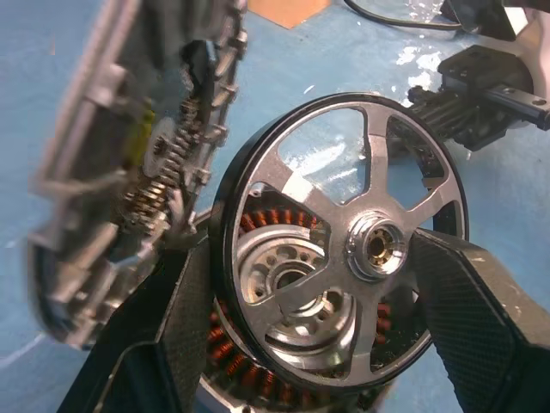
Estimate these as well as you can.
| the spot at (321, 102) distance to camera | 91 millimetres |
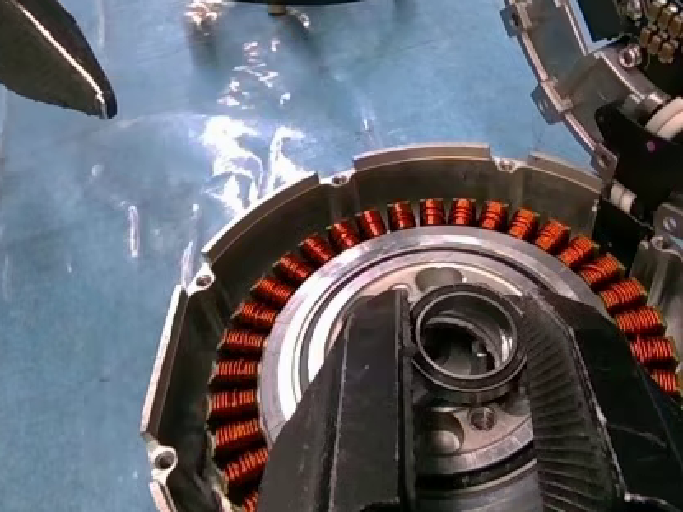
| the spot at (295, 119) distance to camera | 196 millimetres |
